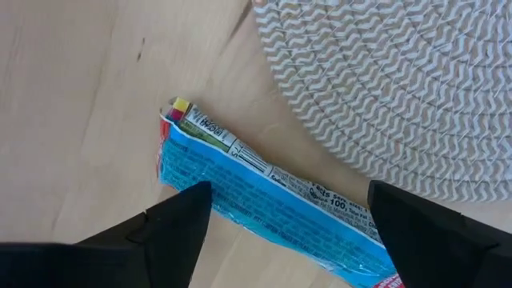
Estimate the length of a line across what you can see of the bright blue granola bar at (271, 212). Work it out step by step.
Real span ≈ 3.0 cm
Endpoints: (258, 234), (293, 177)
Span in pixels = √((293 − 258)² + (234 − 177)²) = 67 px
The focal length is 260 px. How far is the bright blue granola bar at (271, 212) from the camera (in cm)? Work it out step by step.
Distance from the camera = focal length × real span ÷ span in pixels = 260 × 3.0 ÷ 67 = 11.6 cm
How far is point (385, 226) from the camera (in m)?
0.088
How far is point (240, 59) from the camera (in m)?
0.120
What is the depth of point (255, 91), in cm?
12.2
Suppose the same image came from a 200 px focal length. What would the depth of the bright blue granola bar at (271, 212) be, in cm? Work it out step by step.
Distance from the camera = focal length × real span ÷ span in pixels = 200 × 3.0 ÷ 67 = 9.0 cm
